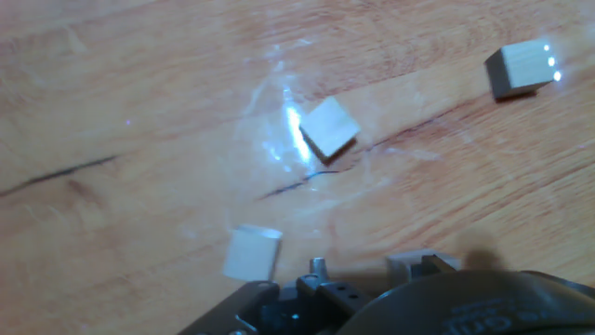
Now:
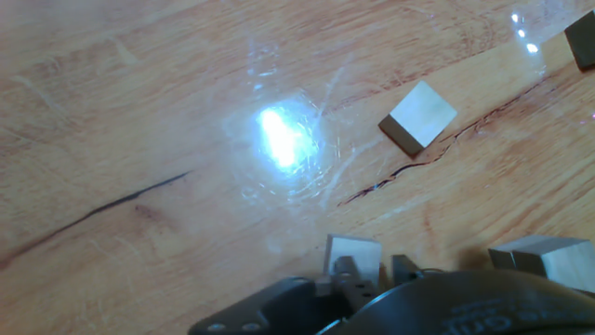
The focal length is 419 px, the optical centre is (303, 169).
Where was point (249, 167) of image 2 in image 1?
[175, 157]
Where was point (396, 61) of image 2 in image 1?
[322, 75]
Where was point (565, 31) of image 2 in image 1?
[485, 62]
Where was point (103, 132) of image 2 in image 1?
[48, 111]
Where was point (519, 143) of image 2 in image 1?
[426, 163]
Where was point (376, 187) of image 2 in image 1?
[289, 188]
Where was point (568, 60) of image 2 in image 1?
[484, 91]
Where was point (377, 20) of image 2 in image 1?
[310, 35]
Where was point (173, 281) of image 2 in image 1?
[94, 252]
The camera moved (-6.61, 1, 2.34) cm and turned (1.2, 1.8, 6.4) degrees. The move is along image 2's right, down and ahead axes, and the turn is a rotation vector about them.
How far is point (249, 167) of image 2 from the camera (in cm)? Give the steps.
Same point in image 1: (175, 157)
Lens distortion: small
Without the rotation = (175, 157) rotated by (-1.2, -1.8, -6.4) degrees = (160, 181)
Shift in x = 160 - 249 = -89 px
Pixels from centre = 160 - 303 = -143 px
Depth = (focal length * move right - pixels from centre * move ahead) / shift = (419 * (-6.61) - (-143) * 2.34) / (-89) = (-2769.59 - (-334.62)) / (-89) = -2434.97 / (-89) = 27.4 cm
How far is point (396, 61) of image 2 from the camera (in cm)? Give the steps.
Same point in image 1: (322, 75)
Lens distortion: small
Without the rotation = (322, 75) rotated by (-1.2, -1.8, -6.4) degrees = (299, 83)
Shift in x = 299 - 396 = -97 px
Pixels from centre = 299 - 303 = -4 px
Depth = (focal length * move right - pixels from centre * move ahead) / shift = (419 * (-6.61) - (-4) * 2.34) / (-97) = (-2769.59 - (-9.36)) / (-97) = -2760.23 / (-97) = 28.5 cm
